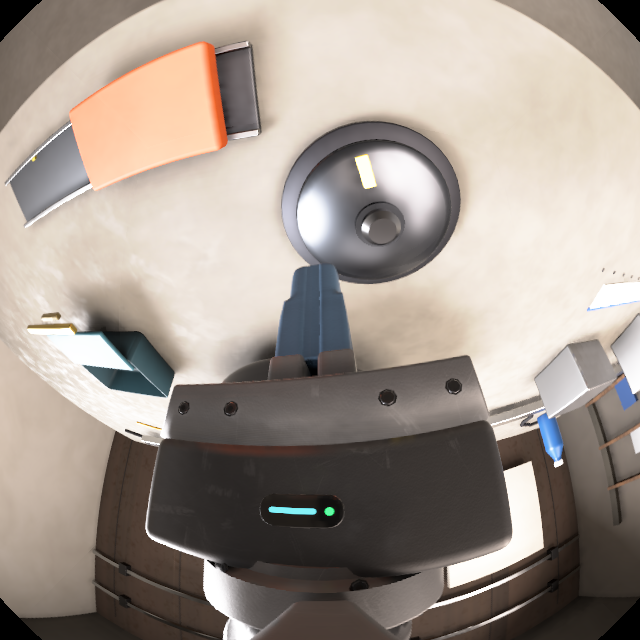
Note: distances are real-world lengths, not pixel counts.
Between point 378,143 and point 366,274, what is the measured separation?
107mm

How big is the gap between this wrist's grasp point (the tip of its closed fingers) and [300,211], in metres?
0.076

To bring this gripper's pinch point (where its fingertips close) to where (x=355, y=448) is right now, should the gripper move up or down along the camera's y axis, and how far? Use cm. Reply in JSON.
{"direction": "down", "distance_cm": 4.3}

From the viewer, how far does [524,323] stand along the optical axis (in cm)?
29.3

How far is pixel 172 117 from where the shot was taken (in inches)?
3.98

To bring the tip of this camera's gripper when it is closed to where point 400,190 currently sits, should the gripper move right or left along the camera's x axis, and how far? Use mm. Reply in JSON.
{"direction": "right", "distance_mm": 53}

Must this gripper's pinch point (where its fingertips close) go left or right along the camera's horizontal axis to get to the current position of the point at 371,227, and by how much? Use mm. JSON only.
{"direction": "right", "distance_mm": 34}

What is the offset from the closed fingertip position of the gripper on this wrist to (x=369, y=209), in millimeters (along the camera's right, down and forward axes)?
(33, -61, 28)

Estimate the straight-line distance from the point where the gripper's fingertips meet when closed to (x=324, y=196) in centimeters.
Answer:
7.4

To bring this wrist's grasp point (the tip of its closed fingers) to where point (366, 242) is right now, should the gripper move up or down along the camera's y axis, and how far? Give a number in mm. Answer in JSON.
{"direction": "up", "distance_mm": 43}

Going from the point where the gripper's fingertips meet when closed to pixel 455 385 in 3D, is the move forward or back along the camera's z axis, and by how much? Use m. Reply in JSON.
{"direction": "back", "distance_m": 0.073}

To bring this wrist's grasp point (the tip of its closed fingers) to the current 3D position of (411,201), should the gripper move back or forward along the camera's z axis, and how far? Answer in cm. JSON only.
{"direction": "forward", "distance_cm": 2.6}

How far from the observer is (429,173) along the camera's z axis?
0.141 meters

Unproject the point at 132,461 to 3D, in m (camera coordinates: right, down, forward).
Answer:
(-1.577, 1.190, 1.506)

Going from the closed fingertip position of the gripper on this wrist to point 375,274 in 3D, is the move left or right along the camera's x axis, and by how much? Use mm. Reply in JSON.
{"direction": "right", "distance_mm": 46}

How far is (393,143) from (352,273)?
0.358 feet

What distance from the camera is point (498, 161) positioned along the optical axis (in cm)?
14.1

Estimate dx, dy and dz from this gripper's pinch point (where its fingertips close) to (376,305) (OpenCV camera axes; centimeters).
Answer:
(6.0, -0.2, 13.8)

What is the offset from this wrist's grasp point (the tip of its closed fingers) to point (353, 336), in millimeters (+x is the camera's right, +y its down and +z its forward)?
(40, 34, 179)

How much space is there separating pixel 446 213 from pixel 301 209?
0.108m
